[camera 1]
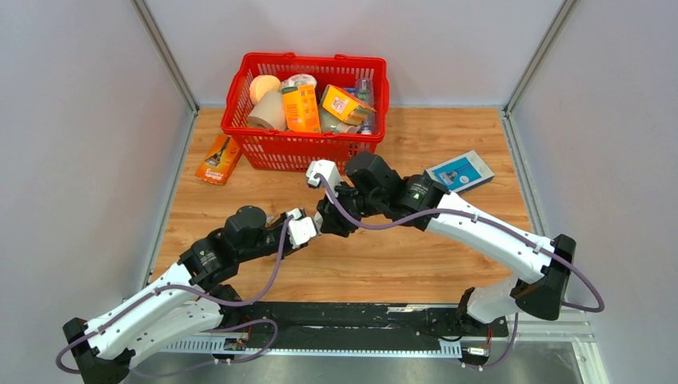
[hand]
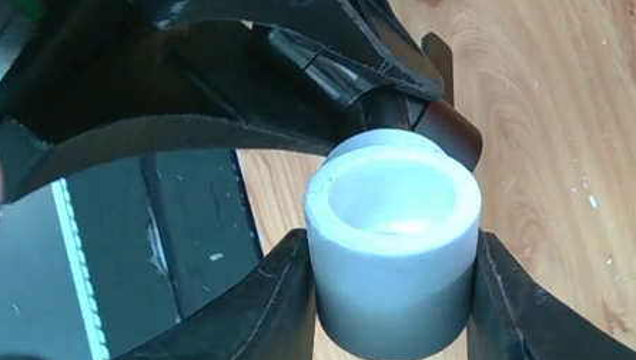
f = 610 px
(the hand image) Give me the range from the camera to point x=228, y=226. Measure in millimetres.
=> The camera is 411 millimeters from point x=228, y=226.
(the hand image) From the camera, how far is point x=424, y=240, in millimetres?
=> Looks like 109 millimeters.
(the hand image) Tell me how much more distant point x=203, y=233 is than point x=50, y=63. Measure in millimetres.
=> Depth difference is 301 millimeters.
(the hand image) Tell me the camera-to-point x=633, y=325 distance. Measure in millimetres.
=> Maybe 353 millimeters.
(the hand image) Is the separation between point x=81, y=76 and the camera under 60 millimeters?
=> nope
